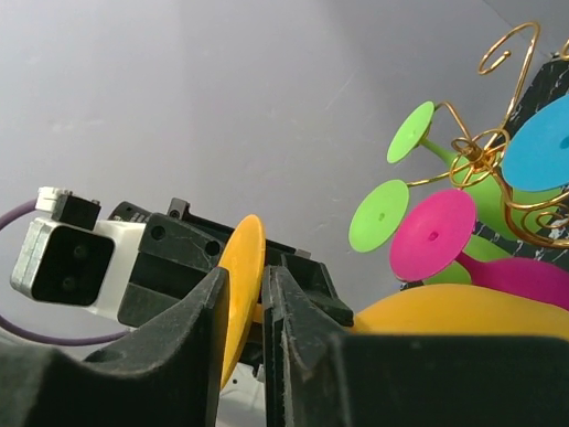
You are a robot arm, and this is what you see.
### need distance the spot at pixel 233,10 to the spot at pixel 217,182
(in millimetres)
About 306 millimetres.

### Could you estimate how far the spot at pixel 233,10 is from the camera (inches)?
It's about 30.3 inches away.

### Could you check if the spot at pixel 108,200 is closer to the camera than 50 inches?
yes

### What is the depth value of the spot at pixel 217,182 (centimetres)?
That's 81.1 centimetres.

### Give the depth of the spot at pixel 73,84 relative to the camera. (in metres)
Looks like 0.726 metres.

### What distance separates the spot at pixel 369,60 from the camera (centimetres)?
Estimated at 84.2 centimetres.

